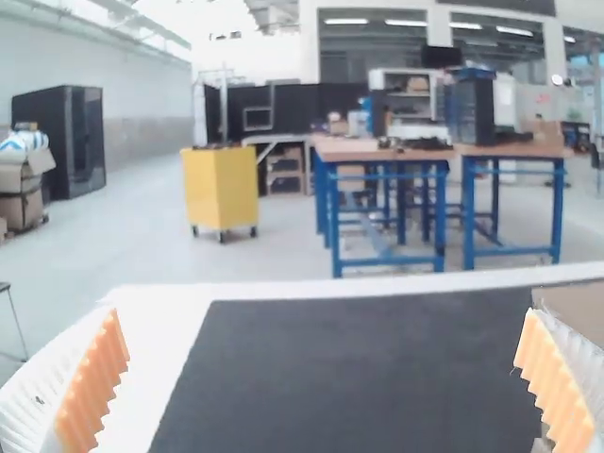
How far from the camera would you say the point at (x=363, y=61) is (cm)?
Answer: It's about 818.3cm away.
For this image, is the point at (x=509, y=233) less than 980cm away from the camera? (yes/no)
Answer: Yes
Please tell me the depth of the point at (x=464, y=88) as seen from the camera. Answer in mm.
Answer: The camera is 3165mm from the point at (x=464, y=88).
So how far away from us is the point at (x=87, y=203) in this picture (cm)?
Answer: Roughly 721.1cm from the viewpoint.
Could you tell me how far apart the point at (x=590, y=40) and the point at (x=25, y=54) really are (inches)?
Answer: Estimated: 374.7in.
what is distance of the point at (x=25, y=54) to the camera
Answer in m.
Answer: Close to 6.495m.
